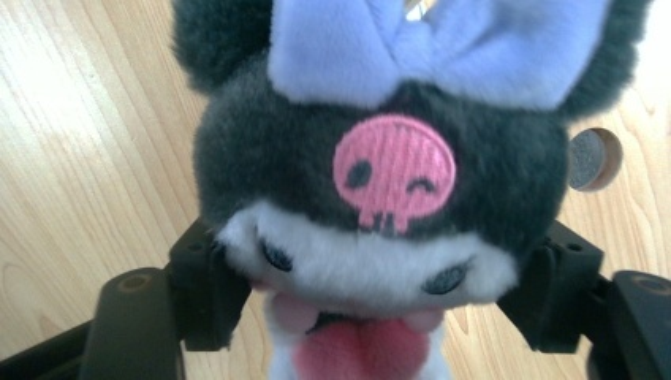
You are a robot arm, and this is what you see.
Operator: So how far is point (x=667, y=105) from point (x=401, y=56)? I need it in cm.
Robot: 31.8 cm
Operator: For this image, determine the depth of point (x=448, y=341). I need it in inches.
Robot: 10.9 in
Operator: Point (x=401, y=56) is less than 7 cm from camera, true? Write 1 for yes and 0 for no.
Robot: 1
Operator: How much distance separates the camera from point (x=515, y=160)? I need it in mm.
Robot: 58 mm
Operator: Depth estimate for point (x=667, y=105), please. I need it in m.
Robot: 0.258 m
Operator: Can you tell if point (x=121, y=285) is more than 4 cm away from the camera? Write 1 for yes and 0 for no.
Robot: 1
